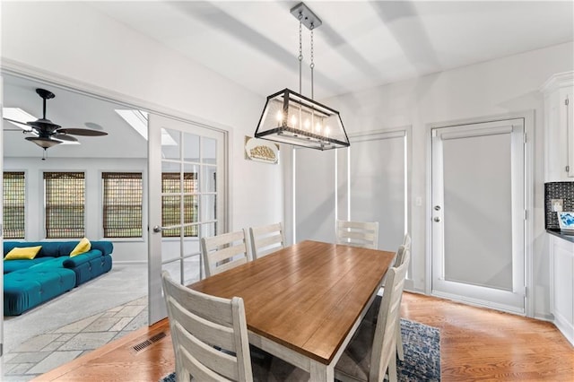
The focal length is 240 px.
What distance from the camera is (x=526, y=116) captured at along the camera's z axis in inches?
97.0

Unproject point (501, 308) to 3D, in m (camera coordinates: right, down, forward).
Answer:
(2.34, 1.29, 2.60)

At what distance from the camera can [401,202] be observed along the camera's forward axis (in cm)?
315

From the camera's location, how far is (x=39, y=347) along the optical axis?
2.11 metres

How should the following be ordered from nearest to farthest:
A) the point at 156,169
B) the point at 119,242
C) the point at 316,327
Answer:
the point at 316,327 → the point at 156,169 → the point at 119,242

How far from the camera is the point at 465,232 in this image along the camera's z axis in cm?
280

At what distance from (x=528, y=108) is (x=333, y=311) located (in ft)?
9.91

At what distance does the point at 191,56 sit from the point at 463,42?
2751mm

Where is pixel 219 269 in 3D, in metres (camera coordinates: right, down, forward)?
(-0.52, 0.60, 1.83)

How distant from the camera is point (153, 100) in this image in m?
2.23

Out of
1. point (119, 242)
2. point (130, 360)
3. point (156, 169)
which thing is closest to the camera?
point (130, 360)

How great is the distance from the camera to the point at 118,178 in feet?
17.3

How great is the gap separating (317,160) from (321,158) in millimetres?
74

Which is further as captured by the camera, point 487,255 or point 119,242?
point 119,242

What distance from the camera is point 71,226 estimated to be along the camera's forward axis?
5.15 metres

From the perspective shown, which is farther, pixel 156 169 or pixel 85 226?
pixel 85 226

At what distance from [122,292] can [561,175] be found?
17.4ft

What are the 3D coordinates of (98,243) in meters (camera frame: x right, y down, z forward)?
(-3.58, 0.99, 4.51)

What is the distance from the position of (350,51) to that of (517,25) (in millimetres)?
1403

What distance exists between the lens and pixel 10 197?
16.3ft

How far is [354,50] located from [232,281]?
8.03 feet

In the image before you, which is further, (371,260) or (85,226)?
(85,226)

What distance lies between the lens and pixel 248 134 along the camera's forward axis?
3.41m
